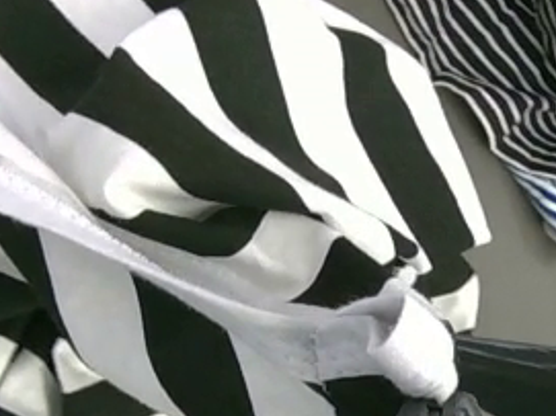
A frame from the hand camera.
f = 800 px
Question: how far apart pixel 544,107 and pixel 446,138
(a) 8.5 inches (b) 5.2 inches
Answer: a

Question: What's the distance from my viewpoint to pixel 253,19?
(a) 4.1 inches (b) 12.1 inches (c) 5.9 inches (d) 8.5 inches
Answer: d

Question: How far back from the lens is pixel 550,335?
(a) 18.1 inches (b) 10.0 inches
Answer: a

